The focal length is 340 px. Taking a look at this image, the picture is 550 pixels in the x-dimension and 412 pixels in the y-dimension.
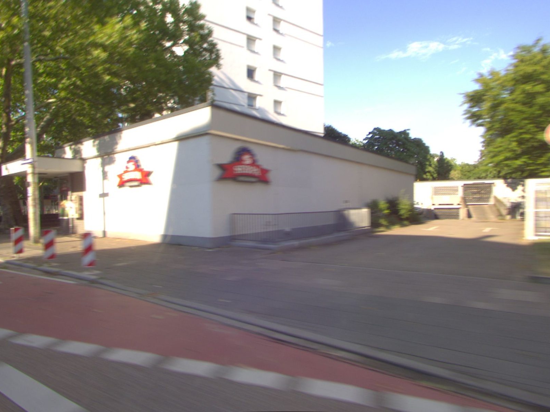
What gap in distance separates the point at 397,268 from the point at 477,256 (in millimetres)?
3187

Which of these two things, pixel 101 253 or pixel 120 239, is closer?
pixel 101 253

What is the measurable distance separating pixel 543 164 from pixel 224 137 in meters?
21.2

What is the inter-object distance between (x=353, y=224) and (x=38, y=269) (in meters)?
11.9

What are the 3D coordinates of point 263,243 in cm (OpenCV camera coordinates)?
(-44, 136, 1278)

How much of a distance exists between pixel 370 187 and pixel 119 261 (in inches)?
617

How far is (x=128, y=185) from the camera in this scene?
14.0m

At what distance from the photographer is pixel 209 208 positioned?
10869mm

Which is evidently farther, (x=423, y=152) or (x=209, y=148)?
(x=423, y=152)

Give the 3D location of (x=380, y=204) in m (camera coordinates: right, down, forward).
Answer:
(6.10, -0.09, 19.41)

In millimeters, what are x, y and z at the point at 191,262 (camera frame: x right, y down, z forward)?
(-2160, 1412, 8834)

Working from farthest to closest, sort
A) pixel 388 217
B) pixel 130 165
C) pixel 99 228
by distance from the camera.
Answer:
pixel 388 217
pixel 99 228
pixel 130 165

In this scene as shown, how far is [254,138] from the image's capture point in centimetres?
1230

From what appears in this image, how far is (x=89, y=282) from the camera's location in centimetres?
714

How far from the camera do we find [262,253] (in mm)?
9749

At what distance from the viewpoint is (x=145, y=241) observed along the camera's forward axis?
1301 cm

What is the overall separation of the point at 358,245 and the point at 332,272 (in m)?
4.96

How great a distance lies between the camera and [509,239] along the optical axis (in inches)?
520

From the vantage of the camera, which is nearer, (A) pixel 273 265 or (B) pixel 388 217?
(A) pixel 273 265

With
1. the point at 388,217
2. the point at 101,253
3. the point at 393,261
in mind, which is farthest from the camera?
the point at 388,217

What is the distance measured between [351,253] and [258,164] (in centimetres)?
480

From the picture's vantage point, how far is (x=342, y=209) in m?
14.7

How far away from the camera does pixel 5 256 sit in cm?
1027
